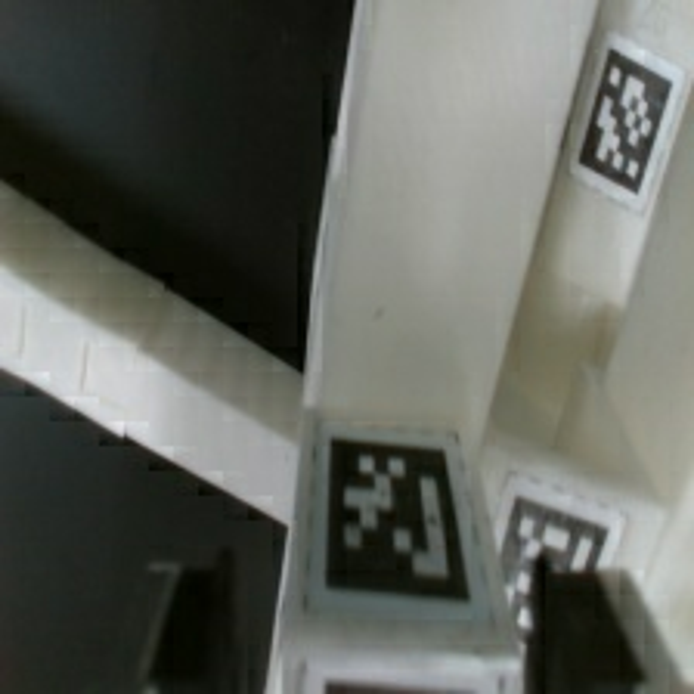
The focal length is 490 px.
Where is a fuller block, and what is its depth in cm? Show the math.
Location: (395, 580)
Endpoints: (289, 556), (494, 556)
Span in pixels = 494 - 289 = 205 px
Real span ≈ 3.1 cm
Depth = focal length * real span / span in pixels = 490 * 3.1 / 205 = 7.4 cm
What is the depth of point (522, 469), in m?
0.095
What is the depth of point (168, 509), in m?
0.215
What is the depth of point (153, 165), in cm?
17.7
